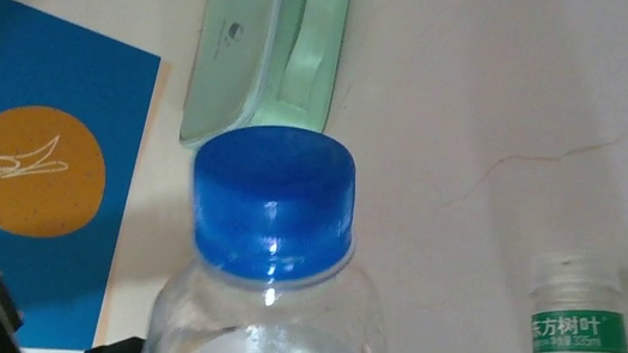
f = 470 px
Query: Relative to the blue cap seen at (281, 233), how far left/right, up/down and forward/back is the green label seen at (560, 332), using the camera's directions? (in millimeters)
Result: right 117mm, down 46mm, forward 136mm
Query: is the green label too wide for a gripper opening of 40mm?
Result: no
